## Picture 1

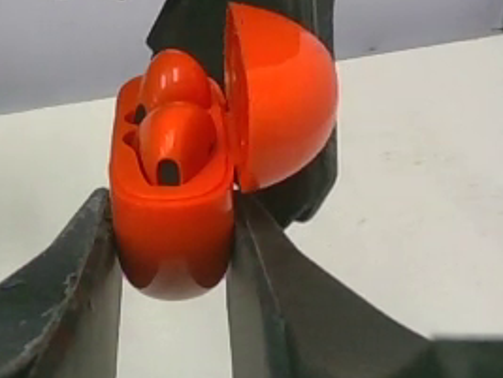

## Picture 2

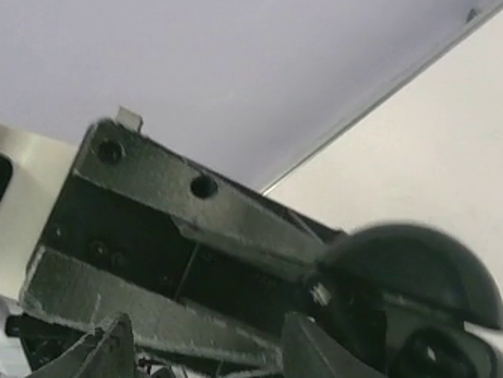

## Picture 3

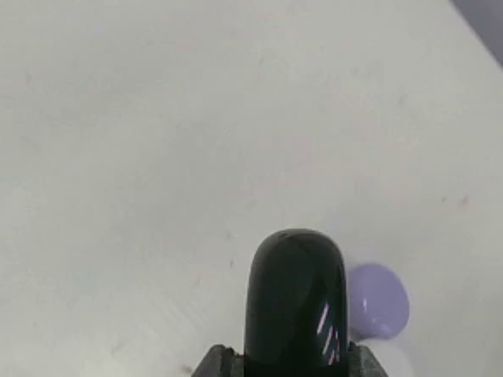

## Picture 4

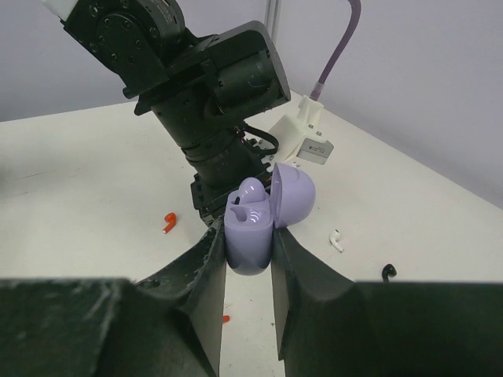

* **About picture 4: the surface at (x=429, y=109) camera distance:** 594 mm
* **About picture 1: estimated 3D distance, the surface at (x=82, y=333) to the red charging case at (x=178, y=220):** 33 mm
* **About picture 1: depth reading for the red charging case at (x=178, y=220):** 112 mm
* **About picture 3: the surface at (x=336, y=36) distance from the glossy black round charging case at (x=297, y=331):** 441 mm
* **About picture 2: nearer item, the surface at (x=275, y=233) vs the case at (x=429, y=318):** The case at (x=429, y=318)
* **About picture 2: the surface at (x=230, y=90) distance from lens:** 713 mm
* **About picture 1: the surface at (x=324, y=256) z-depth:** 532 mm
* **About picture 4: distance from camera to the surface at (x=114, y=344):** 34 mm
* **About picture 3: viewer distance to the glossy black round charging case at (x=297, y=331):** 121 mm
